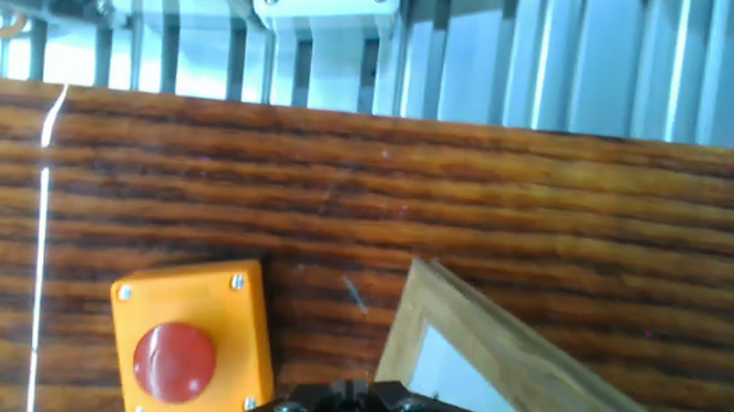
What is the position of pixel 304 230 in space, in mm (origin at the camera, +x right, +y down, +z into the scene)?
(-37, 15, 378)

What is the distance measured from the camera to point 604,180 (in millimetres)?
375

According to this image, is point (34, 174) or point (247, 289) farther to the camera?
point (34, 174)

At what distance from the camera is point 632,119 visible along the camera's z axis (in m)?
0.373

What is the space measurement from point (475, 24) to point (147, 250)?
9.27 inches

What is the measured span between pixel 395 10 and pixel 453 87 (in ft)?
0.275

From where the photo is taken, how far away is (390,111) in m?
0.374

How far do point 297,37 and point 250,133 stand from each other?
63mm

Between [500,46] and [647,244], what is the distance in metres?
0.145

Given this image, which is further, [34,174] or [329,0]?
[34,174]

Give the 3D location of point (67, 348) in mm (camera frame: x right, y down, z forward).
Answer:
(-182, 86, 383)

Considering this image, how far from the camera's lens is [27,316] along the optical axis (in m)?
0.382

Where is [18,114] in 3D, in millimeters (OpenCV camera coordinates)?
(-206, -54, 375)

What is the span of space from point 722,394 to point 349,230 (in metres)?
0.243

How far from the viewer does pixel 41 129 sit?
37.5 centimetres

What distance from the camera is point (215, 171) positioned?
376mm

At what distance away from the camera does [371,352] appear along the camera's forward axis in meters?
0.382

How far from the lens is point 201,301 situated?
0.313m

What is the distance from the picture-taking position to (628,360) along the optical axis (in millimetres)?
380

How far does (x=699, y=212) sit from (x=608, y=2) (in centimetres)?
13.4
